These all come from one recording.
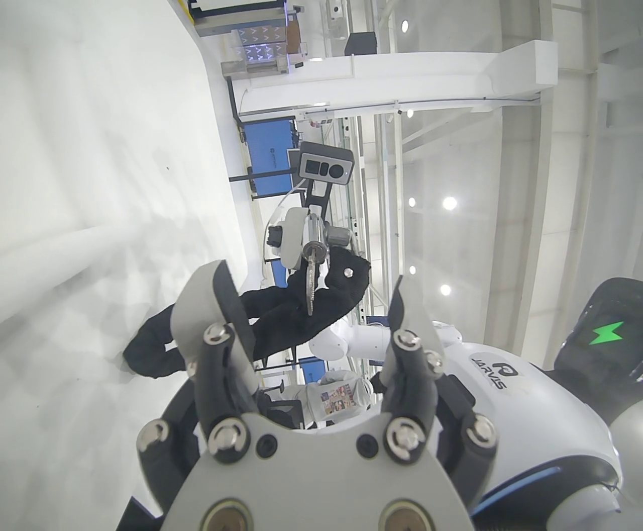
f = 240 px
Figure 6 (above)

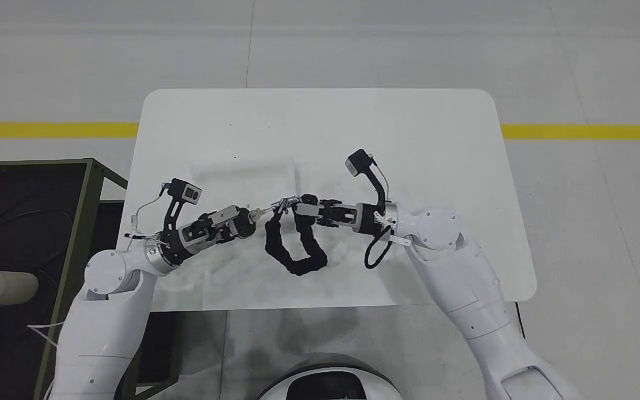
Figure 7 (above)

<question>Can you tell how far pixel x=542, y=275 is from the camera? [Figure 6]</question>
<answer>about 3.71 meters</answer>
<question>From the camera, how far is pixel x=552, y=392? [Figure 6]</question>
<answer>about 0.33 meters</answer>
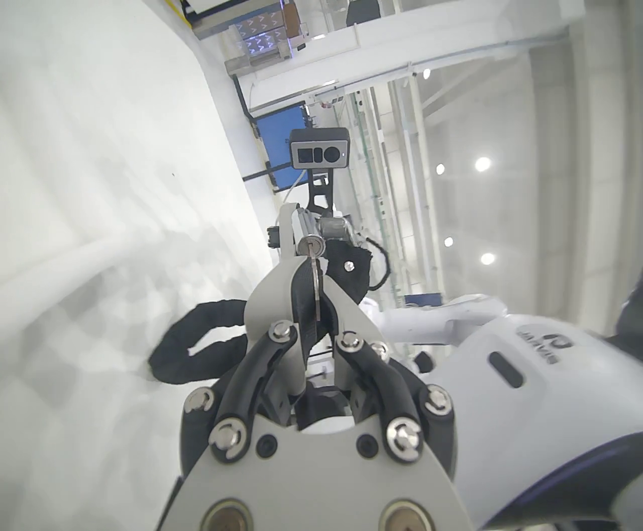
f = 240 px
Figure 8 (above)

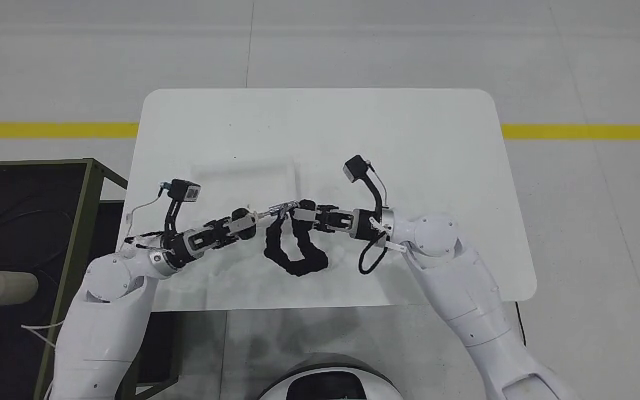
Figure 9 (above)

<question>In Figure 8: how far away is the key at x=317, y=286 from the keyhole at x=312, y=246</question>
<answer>about 0.04 meters</answer>
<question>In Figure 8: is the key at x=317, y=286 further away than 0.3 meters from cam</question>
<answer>no</answer>
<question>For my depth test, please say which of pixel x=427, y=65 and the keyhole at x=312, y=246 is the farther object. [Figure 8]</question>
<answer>pixel x=427, y=65</answer>
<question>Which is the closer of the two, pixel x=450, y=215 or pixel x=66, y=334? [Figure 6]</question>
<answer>pixel x=66, y=334</answer>
